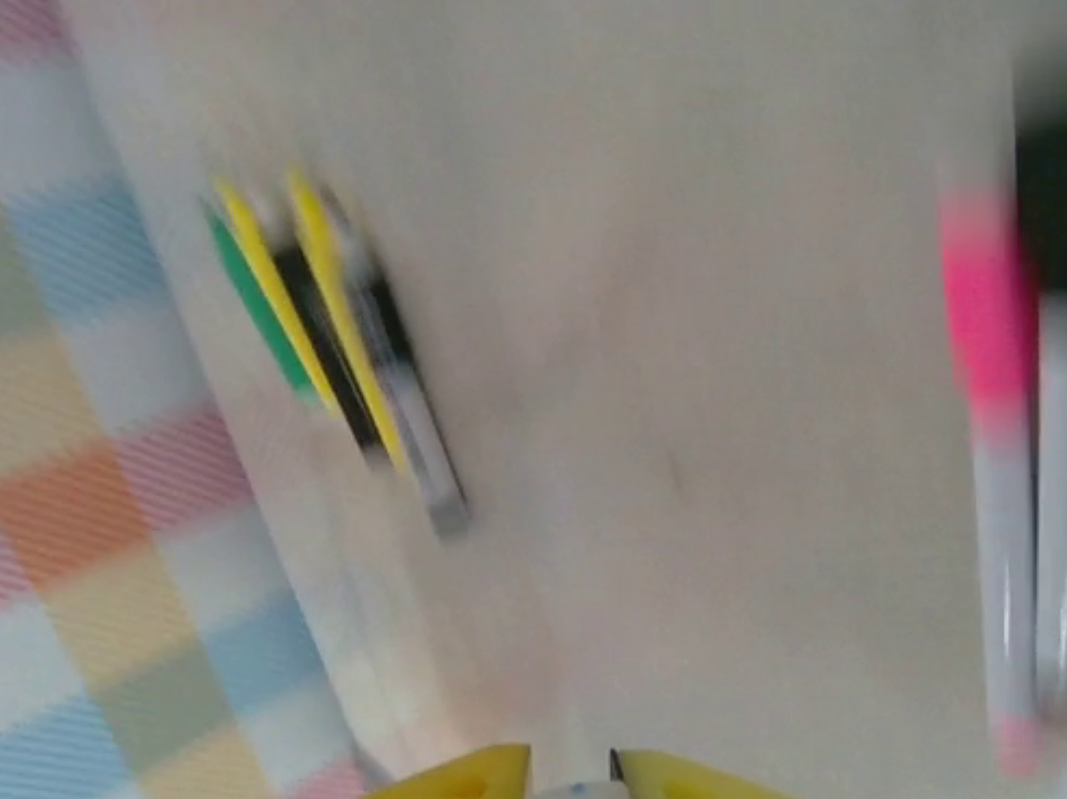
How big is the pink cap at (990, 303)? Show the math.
True size ≈ 3.5 cm
Endpoints: (975, 200), (1005, 406)
Size in the image = √((1005 - 975)² + (406 - 200)²) = 208 px
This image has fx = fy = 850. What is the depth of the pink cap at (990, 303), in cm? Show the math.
Depth = focal length × true size / size in the image = 850 × 3.5 / 208 = 14.3 cm
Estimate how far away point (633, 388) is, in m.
0.23
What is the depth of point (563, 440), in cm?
27.3
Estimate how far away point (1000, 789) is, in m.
0.19
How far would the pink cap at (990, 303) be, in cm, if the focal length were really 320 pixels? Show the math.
Depth = focal length × true size / size in the image = 320 × 3.5 / 208 = 5.4 cm
